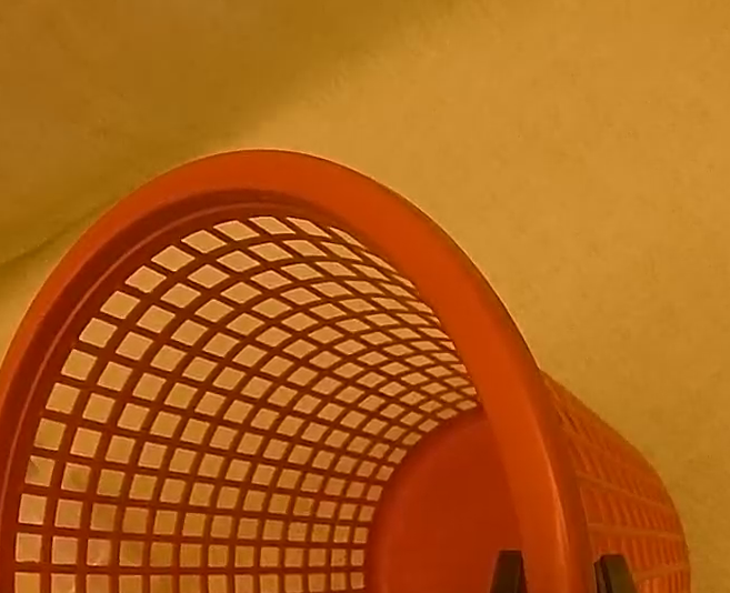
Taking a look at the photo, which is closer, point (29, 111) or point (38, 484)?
point (38, 484)

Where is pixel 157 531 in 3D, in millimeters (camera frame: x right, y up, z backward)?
(-58, -62, -220)

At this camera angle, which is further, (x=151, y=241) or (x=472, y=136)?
(x=472, y=136)

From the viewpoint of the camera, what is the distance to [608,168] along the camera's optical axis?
440 mm

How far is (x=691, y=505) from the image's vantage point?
1.122 ft

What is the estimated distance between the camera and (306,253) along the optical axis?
0.645 ft

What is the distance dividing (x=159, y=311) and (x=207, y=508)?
58mm

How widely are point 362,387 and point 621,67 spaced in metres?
0.326

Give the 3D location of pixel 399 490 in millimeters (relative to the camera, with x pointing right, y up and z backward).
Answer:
(10, -62, -265)

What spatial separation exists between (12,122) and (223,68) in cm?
12.8

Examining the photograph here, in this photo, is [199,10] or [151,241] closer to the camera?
[151,241]

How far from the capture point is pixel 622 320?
0.393 metres

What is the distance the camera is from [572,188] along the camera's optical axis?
0.438 metres

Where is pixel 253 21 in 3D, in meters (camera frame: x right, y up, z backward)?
(-0.069, 0.159, -0.472)

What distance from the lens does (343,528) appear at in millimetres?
257

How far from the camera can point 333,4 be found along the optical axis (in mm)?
496

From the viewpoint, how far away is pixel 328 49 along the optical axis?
1.692 ft

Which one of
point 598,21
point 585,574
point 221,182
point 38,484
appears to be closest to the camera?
point 585,574

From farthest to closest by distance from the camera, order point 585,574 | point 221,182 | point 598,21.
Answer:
point 598,21 > point 221,182 > point 585,574

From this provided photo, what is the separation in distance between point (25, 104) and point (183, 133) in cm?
10.9

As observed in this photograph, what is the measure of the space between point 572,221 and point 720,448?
14.1cm

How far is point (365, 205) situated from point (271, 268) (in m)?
0.052

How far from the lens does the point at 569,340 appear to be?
39.3 cm
